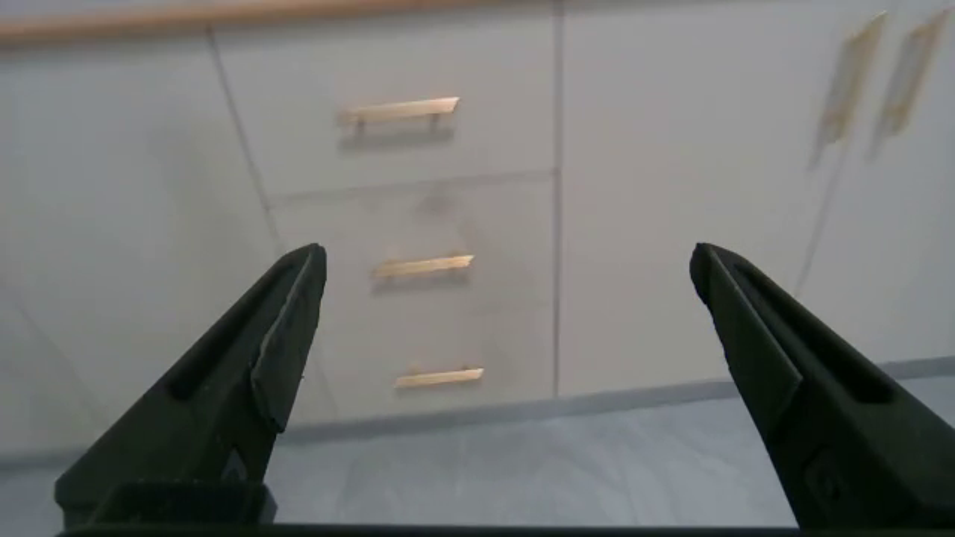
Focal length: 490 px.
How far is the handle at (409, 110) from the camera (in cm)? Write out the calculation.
Real size ≈ 15.3 cm
Endpoints: (339, 118), (457, 105)
Size in the image = √((457 − 339)² + (118 − 105)²) = 119 px
Distance from the camera = focal length × real size / size in the image = 490 × 15.3 / 119 = 63.0 cm
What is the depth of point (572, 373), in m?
0.940
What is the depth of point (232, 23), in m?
0.556
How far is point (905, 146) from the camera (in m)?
0.734
